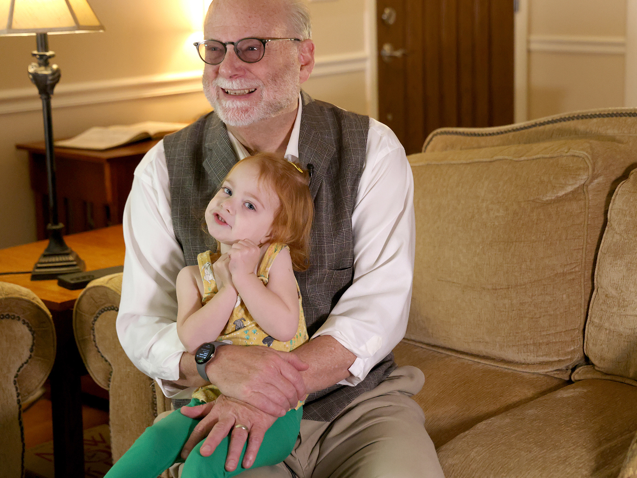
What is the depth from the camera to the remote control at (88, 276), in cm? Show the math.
Opposite edges: (57, 281), (122, 271)
Real size across the view ≈ 15.5 cm
Size in the image = √((122 − 57)² + (281 − 271)²) = 66 px
Focal length ≈ 780 px
Distance = focal length × real size / size in the image = 780 × 15.5 / 66 = 183.2 cm
